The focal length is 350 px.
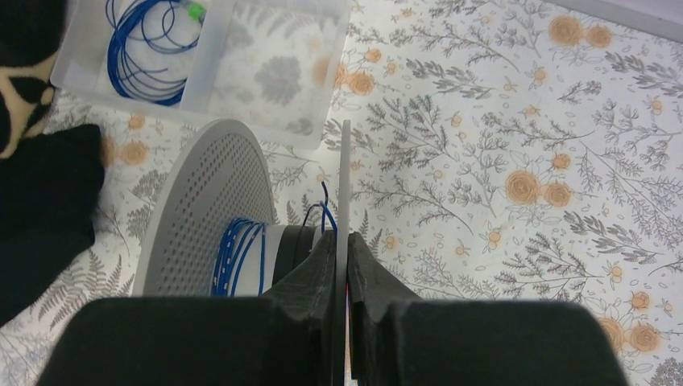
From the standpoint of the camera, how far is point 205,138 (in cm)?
14.9

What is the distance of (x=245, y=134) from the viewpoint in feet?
0.627

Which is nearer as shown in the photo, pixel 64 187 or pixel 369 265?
pixel 369 265

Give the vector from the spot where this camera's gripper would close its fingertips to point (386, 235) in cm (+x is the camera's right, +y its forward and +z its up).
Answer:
(4.8, 24.5, -2.5)

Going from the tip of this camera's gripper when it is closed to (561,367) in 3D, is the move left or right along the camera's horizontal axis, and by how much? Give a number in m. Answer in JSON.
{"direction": "right", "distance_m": 0.019}

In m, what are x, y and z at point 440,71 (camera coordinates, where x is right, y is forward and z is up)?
(0.115, 0.416, 0.150)

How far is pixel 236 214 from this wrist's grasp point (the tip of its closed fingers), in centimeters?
6.6

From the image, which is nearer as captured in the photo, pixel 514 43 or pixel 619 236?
pixel 619 236

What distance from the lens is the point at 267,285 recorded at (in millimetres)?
163

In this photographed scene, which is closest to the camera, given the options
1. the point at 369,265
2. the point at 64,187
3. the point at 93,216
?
the point at 369,265

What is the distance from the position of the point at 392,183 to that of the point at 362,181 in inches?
1.35

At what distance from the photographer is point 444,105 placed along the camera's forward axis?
1.348 ft

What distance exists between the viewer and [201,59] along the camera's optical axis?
387 millimetres

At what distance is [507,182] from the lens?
39.8 cm

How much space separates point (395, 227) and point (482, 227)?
3.90 inches

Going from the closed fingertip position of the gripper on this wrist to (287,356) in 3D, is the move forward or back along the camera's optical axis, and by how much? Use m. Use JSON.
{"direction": "back", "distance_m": 0.108}

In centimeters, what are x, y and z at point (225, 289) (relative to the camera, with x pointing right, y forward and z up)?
(-5.6, 16.2, -4.3)

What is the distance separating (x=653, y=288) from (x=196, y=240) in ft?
1.556

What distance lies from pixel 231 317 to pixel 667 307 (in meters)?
0.513

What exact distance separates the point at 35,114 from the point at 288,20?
0.315 m

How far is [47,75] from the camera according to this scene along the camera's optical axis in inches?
15.65

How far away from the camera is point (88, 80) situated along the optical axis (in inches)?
16.09

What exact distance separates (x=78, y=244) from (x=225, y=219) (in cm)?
29.8

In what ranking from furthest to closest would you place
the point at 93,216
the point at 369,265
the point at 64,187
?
the point at 93,216 → the point at 64,187 → the point at 369,265

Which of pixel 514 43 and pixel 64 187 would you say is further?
pixel 514 43

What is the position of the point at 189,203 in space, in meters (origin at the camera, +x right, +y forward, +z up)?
(-0.061, 0.136, -0.002)

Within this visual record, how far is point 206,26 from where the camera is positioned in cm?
39.4
